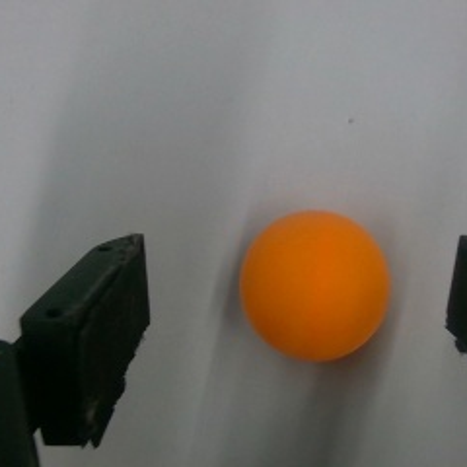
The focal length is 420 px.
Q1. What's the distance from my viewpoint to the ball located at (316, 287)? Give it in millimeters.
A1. 108

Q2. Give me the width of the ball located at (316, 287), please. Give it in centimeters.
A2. 4.1

